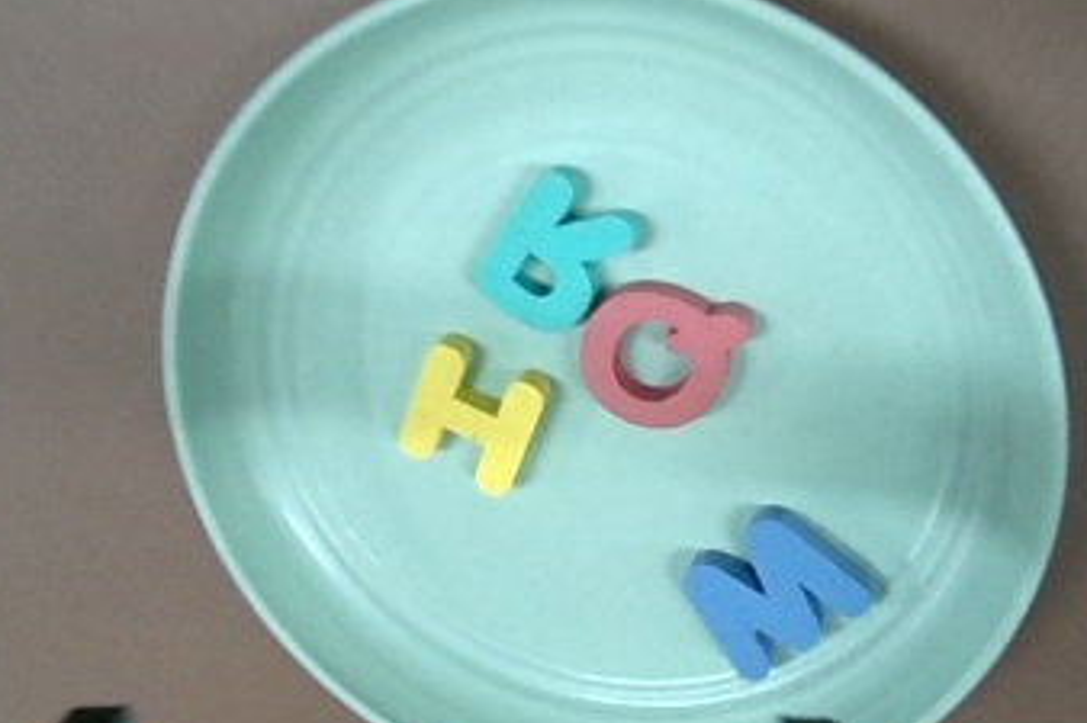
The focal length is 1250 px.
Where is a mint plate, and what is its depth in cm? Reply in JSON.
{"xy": [461, 631], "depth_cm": 31.7}
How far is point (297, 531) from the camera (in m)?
0.32
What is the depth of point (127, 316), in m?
0.33
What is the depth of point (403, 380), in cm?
30.2
